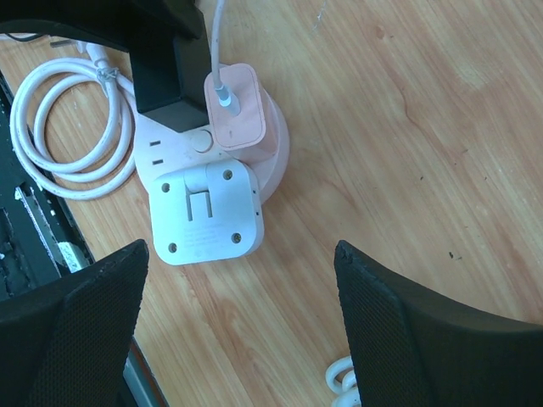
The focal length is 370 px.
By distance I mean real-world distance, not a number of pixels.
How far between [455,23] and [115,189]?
0.264 meters

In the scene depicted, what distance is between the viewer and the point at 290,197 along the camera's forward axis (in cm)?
25.5

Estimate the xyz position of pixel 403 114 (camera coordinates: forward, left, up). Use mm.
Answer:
(246, -88, 60)

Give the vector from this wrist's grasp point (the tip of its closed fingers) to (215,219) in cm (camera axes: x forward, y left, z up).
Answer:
(6.0, 1.9, 1.0)

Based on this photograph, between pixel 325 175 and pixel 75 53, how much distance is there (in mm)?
215

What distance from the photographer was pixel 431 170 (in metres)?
0.244

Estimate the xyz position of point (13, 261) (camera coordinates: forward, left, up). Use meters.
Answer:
(0.280, 0.206, -0.046)

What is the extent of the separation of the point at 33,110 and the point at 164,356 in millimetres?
218

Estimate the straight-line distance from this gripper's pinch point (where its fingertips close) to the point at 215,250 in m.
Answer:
0.060

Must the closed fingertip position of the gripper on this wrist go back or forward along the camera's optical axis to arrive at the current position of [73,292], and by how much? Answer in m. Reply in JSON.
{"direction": "back", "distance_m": 0.062}

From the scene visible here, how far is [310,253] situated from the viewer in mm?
252

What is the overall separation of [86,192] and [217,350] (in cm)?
15.3

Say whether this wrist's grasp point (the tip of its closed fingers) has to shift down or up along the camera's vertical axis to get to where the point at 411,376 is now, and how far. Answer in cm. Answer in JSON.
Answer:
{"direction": "down", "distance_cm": 1.7}

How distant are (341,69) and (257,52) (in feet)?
0.199

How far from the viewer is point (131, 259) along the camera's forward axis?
125mm

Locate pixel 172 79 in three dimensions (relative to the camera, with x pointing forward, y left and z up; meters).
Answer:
(0.187, 0.052, 0.065)

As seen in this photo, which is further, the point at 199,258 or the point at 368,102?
the point at 368,102

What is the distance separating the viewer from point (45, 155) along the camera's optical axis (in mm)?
275

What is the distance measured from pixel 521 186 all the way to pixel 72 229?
31.8 cm

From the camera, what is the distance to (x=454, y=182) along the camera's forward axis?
24.2 cm

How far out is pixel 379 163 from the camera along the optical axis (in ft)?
0.813

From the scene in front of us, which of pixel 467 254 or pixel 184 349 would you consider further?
pixel 184 349

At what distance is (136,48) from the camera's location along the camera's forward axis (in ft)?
0.632

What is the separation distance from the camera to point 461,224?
241mm
